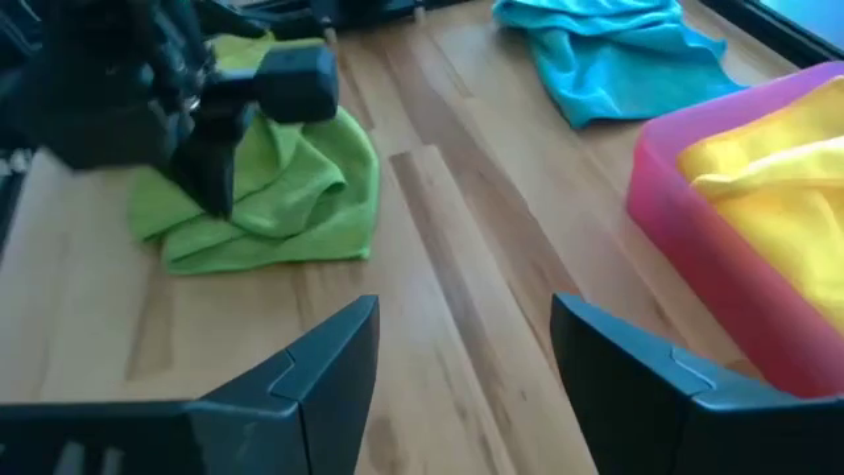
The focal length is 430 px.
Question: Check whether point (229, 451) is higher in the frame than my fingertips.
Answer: No

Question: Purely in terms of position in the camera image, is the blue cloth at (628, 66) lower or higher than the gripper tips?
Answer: Higher

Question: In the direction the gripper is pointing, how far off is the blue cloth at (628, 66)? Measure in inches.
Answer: 13.9 in

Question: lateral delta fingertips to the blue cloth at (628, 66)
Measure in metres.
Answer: Right by 0.188 m

